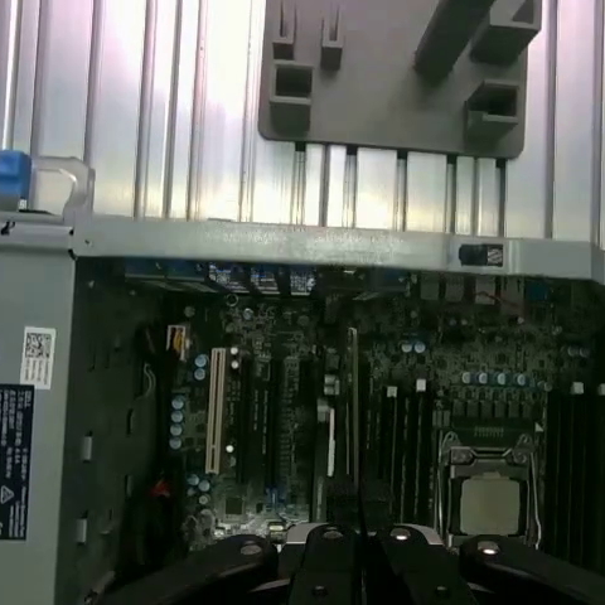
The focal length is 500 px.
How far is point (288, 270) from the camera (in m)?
0.244
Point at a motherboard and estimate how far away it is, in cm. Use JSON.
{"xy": [299, 383], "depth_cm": 35.6}
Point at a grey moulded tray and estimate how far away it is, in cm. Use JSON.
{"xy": [395, 74], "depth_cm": 38.5}
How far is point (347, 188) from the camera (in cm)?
38.7
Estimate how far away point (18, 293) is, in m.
0.206
